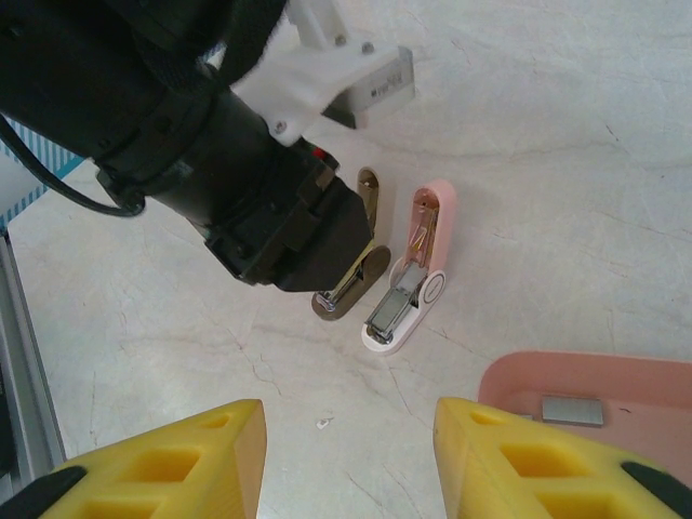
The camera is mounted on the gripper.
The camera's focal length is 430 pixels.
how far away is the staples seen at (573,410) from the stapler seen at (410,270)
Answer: 11.7 centimeters
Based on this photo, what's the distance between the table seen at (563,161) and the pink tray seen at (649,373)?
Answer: 16.9 centimeters
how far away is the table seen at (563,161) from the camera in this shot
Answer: 30.1 centimeters
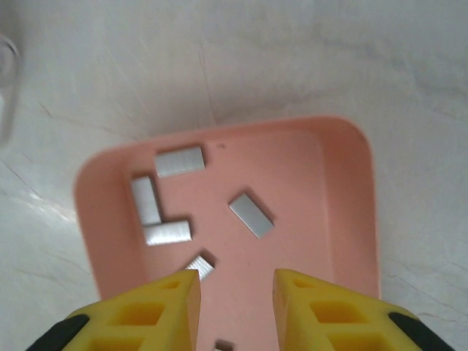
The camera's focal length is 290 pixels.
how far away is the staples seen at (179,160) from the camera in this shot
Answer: 15.8 centimeters
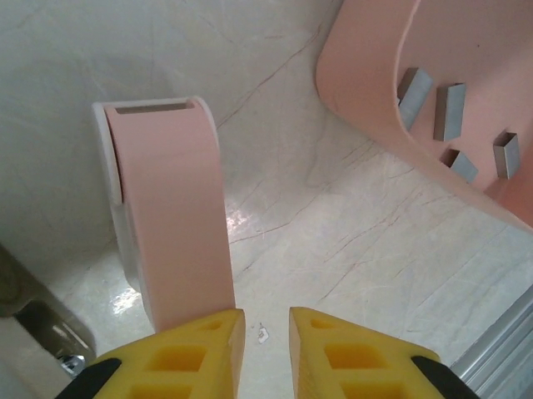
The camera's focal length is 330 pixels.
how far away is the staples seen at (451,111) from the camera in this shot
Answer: 15.2 centimeters
